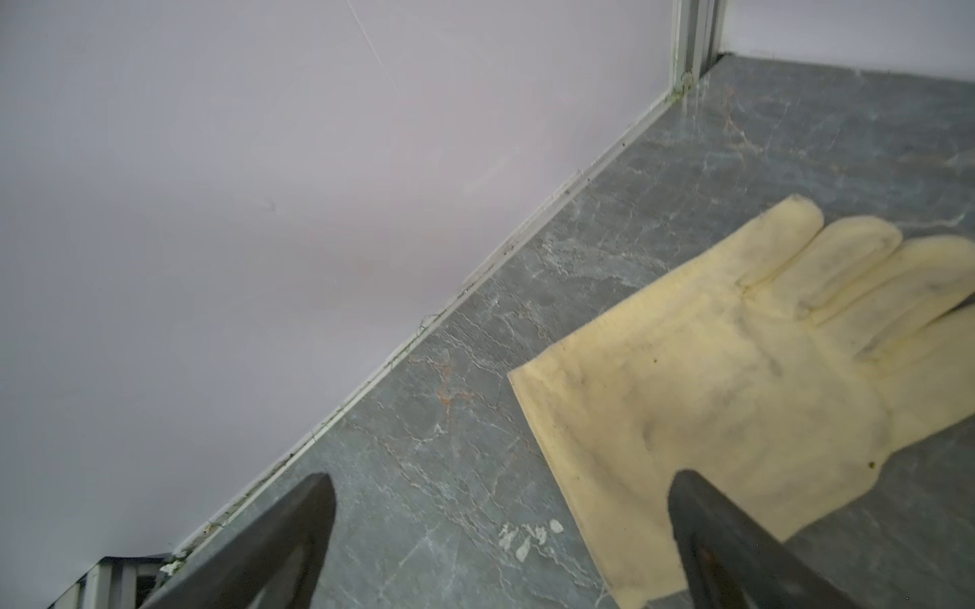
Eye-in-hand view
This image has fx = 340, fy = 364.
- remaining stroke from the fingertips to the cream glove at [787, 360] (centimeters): 8.8
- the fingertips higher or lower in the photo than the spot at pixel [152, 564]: higher
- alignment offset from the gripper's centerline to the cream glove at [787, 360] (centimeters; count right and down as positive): 16.0, 2.2
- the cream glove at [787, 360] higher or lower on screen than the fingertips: higher
